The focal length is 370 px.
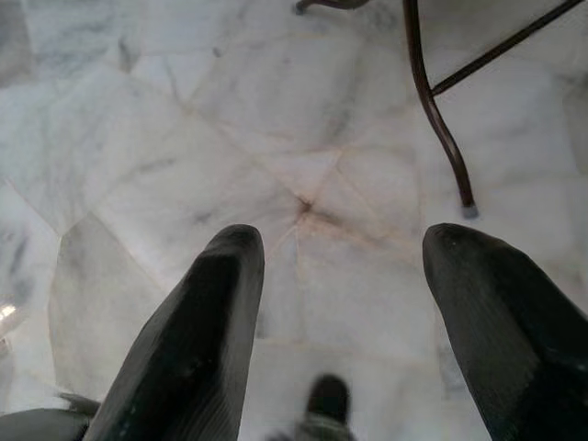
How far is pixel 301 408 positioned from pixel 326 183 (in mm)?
426

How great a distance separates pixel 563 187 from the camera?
0.778 meters

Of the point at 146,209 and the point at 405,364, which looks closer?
the point at 405,364

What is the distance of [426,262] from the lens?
0.104m

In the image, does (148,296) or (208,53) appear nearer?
(148,296)

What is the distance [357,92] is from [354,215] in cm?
30.5

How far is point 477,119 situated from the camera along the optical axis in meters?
0.820

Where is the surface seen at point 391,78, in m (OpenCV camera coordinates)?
(0.223, -0.321, 0.854)

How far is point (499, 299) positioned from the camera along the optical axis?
0.210ft

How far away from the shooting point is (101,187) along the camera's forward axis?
0.850 m

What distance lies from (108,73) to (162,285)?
1.913ft

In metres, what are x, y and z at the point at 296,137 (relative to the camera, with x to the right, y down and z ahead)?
(0.003, -0.179, 0.828)

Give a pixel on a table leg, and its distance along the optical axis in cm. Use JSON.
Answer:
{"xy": [436, 118], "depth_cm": 66.3}

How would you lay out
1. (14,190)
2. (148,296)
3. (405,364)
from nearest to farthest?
(405,364)
(148,296)
(14,190)

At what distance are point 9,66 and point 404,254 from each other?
3.684ft

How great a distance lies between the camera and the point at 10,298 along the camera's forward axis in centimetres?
78.7

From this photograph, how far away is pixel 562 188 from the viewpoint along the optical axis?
30.59 inches

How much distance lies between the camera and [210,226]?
30.67 inches
